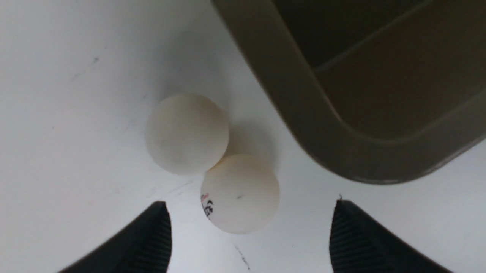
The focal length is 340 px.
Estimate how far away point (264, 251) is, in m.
0.20
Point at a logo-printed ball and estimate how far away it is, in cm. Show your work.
Pixel: (240, 193)
Endpoints: (240, 154), (240, 234)
Size in pixels = 234 - 154 = 80 px
Actual size: about 3.9 cm
Depth = focal length * actual size / size in pixels = 340 * 3.9 / 80 = 16.6 cm
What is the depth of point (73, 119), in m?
0.18
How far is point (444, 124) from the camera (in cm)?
11.1
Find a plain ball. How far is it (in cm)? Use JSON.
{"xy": [187, 133], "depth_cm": 15.2}
